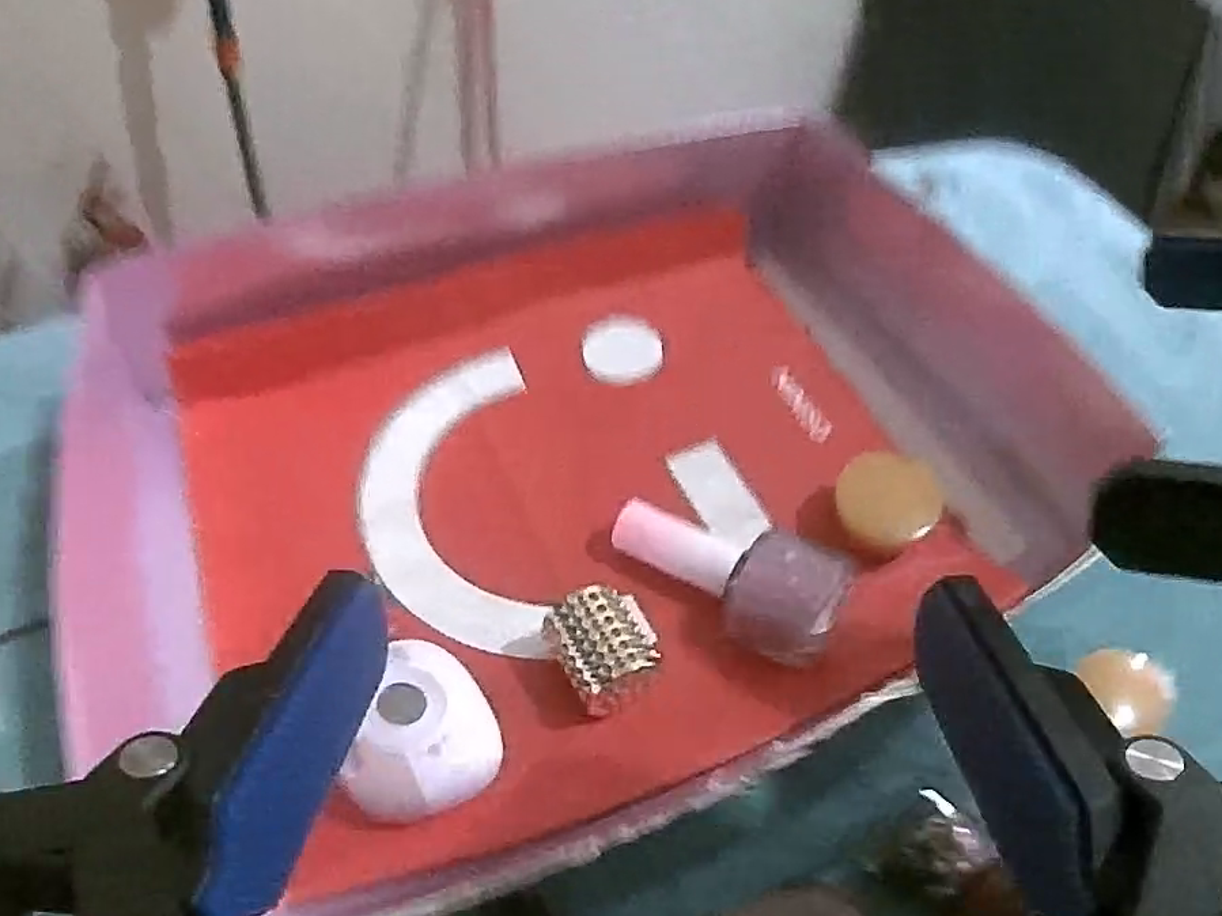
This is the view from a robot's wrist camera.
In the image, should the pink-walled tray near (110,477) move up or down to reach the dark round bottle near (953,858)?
down
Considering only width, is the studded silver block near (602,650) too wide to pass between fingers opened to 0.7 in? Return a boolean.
True
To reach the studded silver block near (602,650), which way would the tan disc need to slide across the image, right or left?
left
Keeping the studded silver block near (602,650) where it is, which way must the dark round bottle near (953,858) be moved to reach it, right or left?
left
